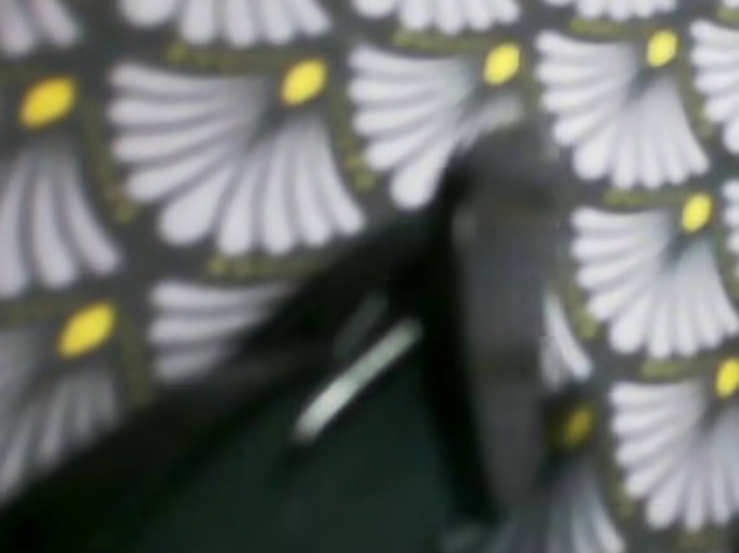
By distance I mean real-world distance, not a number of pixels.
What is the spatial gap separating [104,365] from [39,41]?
3.9 cm

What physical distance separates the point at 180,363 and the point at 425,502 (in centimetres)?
3.9

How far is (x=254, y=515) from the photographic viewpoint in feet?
0.256

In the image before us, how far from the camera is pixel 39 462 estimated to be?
127mm

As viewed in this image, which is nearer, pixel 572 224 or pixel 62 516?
pixel 62 516

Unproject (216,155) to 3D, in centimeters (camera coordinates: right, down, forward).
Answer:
(-1.8, -1.6, 13.4)

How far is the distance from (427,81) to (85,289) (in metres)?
0.051

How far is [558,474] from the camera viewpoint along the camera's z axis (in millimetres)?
140

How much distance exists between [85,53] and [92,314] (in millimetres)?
32

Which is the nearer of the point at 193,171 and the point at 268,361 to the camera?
the point at 268,361

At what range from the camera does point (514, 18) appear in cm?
14.6

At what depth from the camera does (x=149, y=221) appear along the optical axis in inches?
5.19

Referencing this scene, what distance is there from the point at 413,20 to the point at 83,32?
4.1 cm

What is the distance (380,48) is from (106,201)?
0.040 m

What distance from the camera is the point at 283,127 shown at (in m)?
0.136

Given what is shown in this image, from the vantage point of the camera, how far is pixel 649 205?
0.485 feet

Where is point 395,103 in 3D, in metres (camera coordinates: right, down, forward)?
(0.004, -0.025, 0.140)

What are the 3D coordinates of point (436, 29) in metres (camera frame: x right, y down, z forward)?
(0.010, -0.036, 0.143)

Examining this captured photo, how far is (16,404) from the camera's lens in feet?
0.417

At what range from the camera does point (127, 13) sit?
0.133 metres
